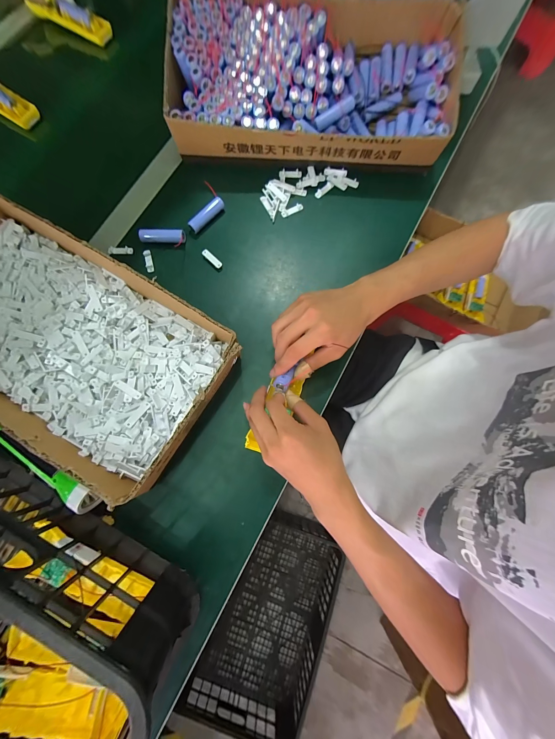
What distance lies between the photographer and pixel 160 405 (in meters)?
0.335

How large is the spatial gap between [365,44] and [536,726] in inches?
32.35

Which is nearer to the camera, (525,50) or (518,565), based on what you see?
(518,565)

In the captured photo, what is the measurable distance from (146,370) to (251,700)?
1.229 metres

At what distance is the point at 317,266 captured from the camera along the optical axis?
42.9 centimetres

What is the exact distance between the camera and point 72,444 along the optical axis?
315 mm

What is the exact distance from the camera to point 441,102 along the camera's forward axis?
40.9 cm

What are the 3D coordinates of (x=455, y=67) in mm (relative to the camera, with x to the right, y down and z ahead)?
(269, -456, 400)

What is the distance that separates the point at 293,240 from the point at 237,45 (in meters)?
0.278

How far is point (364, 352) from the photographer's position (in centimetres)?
43.6

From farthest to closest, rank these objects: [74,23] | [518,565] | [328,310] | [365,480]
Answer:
[74,23] > [365,480] > [328,310] > [518,565]

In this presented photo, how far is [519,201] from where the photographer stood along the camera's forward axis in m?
1.467

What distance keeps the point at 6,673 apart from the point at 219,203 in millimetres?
609

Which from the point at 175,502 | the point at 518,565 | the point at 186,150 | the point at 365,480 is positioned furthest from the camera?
the point at 186,150

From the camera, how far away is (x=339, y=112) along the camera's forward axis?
40.7 centimetres

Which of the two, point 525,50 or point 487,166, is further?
point 525,50

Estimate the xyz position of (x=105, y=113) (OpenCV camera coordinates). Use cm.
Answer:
(-33.5, -49.9, 51.7)

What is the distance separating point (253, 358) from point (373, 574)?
286mm

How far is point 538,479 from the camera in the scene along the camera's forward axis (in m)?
0.191

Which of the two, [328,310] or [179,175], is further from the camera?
[179,175]

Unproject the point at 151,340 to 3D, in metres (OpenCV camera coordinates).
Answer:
(-0.175, -0.041, 0.369)

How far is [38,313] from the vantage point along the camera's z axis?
0.356 m

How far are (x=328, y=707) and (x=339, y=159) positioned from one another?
1.554 m
